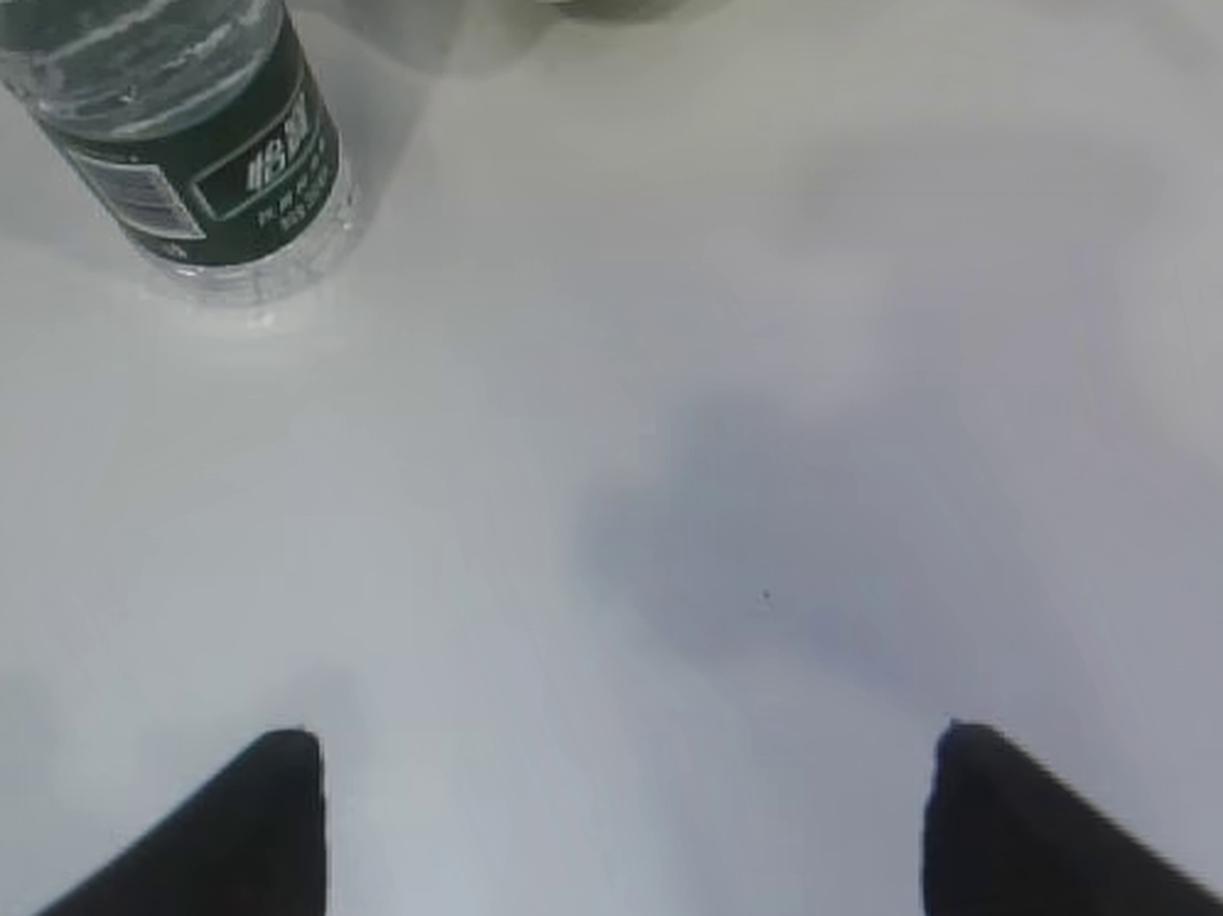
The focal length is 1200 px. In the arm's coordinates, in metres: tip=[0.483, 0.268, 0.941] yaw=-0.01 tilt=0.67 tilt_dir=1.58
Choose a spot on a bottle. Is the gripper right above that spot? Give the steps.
Bottle: pixel (153, 57)
Going straight down, the gripper lands at: (623, 849)
Offset right in the picture ~ -0.088 m
Offset up in the picture ~ 0.140 m
Picture right, in the arm's axes = (cos(yaw), sin(yaw)) = (cos(-0.01), sin(-0.01)) = (1.000, -0.010)
Picture up, in the arm's axes = (-sin(yaw), cos(yaw)) = (0.010, 1.000)
Move = offset right * picture right + offset up * picture up = -0.088 * (1.000, -0.010) + 0.140 * (0.010, 1.000) = (-0.087, 0.141) m
Goal = tip + move = (0.483, 0.268) + (-0.087, 0.141) = (0.396, 0.409) m
Length of the move = sqrt((-0.087)**2 + 0.141**2) = 0.166 m
Lined up (within 0.02 m)? 0.166 >= 0.02, so no
